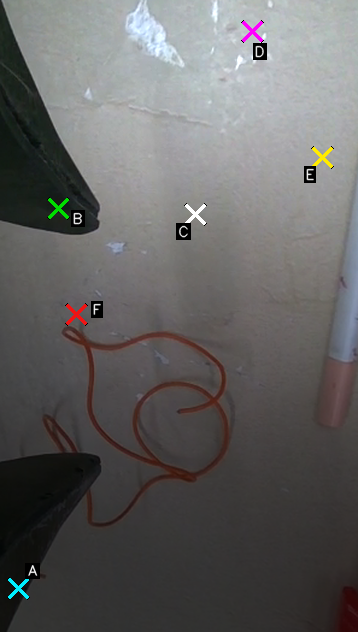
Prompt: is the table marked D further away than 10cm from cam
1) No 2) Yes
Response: 2) Yes

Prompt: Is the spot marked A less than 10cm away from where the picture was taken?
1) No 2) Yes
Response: 2) Yes

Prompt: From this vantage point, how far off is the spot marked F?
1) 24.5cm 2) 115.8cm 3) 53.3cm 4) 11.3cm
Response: 1) 24.5cm

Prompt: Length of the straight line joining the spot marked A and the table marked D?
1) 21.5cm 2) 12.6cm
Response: 1) 21.5cm

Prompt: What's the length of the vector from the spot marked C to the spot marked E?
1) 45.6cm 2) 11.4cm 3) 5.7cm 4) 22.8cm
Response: 3) 5.7cm

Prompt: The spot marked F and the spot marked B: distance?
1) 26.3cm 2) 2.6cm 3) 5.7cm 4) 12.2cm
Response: 4) 12.2cm

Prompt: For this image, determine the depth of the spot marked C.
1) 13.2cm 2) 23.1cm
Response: 2) 23.1cm

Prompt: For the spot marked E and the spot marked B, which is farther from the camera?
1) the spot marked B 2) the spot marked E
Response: 2) the spot marked E

